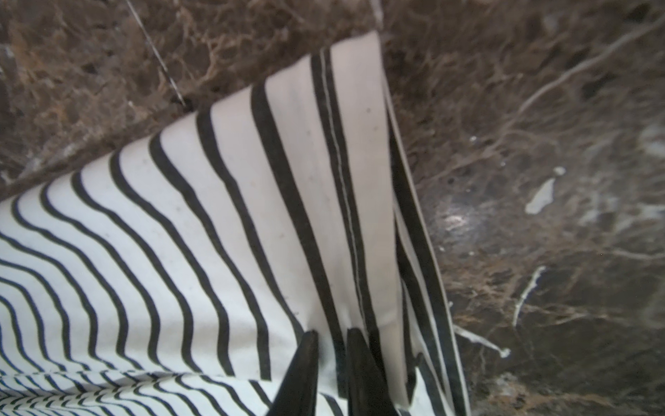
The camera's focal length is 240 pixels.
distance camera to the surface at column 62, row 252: 10 cm.
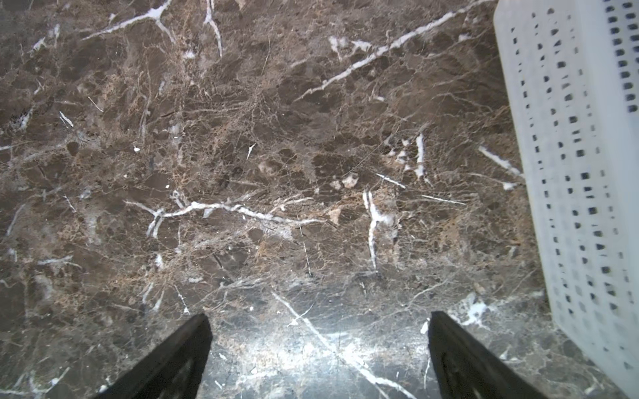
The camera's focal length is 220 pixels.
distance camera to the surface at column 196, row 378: 9 cm.
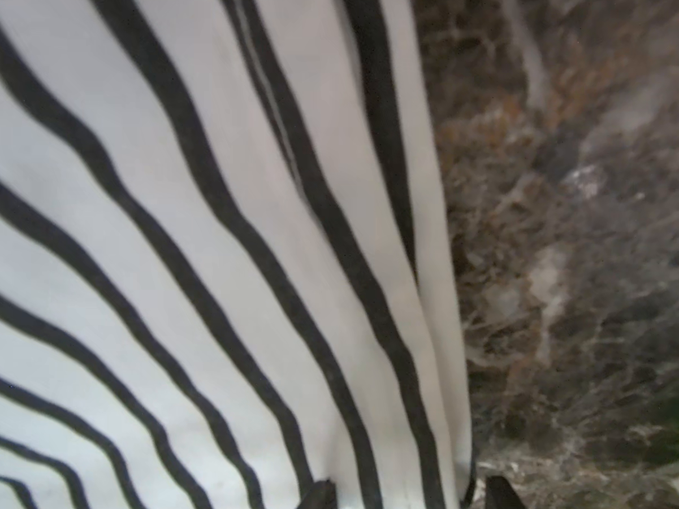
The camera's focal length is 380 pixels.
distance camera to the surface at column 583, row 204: 6 cm.
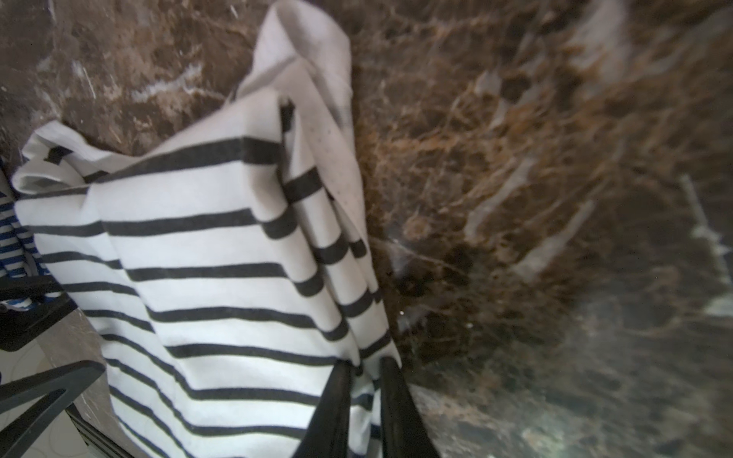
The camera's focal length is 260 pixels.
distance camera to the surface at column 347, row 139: 7 cm.
